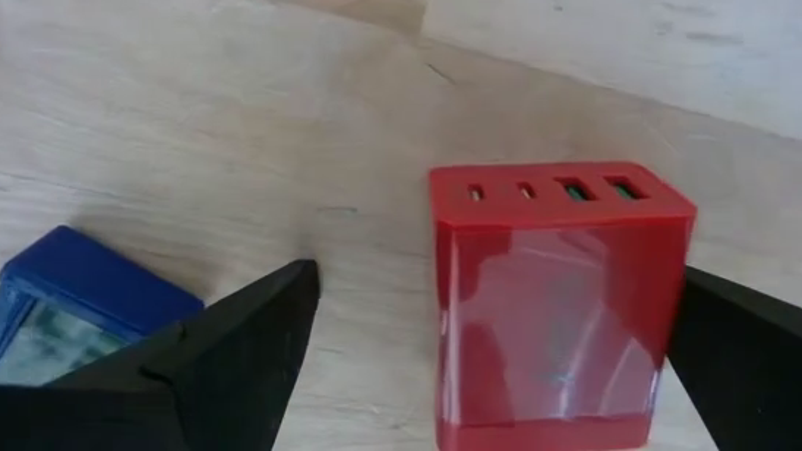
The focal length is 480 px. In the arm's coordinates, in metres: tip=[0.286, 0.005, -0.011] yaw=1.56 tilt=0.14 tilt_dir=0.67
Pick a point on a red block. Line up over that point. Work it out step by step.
Red block: at (564, 233)
Spot straight below the gripper: (476, 274)
Error right in the image ≈ 0.008 m
Error up in the image ≈ 0.028 m
Image right, in the arm's axes = (cos(yaw), sin(yaw)) = (cos(1.56), sin(1.56)) = (0.011, 1.000)
Image up, in the arm's axes = (-sin(yaw), cos(yaw)) = (-1.000, 0.011)
Move = error right × image right + error up × image up = 0.008 × (0.011, 1.000) + 0.028 × (-1.000, 0.011) = (-0.028, 0.008) m
New position = tip + move = (0.286, 0.005) + (-0.028, 0.008) = (0.258, 0.013) m
Distance to move = √((-0.028)² + 0.008²) = 0.029 m
Lined up to begin with (within 0.02 m)? 0.029 ≥ 0.02, so no
